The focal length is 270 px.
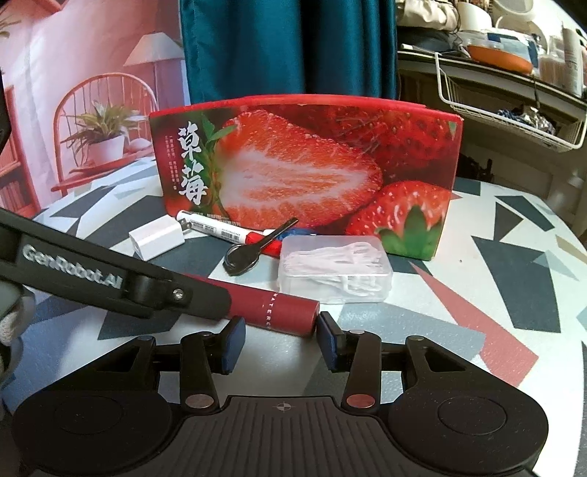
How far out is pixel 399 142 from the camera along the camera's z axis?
17.9cm

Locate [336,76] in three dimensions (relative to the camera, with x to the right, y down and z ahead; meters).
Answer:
(0.106, -0.344, 0.438)

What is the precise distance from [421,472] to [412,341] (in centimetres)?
5.6

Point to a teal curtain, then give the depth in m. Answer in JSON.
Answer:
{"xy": [290, 48], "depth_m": 0.404}

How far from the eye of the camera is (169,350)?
8.5 centimetres

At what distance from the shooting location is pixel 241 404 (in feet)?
0.181

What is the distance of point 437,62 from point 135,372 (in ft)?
2.083

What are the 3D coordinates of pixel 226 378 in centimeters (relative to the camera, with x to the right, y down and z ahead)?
(-3.1, 6.9, 14.3)

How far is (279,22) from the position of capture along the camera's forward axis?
365 mm

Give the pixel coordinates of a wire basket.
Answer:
(506, 110)

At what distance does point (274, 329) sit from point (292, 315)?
1.7 centimetres

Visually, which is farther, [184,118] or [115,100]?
[115,100]

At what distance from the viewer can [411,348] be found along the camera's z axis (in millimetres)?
79

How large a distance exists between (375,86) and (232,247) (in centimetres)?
46.3

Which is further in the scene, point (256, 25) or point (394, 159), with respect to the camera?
point (256, 25)

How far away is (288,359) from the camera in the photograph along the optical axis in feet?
0.500

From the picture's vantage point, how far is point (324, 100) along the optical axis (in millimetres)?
184

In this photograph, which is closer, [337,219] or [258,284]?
[258,284]

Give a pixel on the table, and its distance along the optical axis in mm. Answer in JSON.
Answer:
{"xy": [514, 294], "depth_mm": 177}

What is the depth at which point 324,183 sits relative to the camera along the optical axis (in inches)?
8.73
